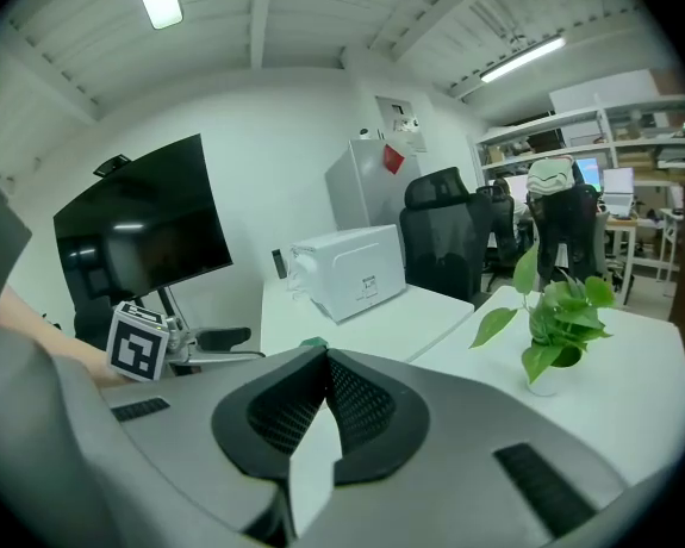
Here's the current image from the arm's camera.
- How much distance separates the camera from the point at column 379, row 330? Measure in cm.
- Roughly 49.5 centimeters.
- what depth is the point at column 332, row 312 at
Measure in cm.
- That's 55.5 centimeters.
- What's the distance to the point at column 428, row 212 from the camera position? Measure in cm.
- It's roughly 87.3 centimeters from the lens.
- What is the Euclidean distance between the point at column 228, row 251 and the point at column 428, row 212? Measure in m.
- Best guess: 1.035 meters.
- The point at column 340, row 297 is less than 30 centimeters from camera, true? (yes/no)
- No.
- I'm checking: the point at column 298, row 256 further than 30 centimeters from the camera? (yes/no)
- Yes.
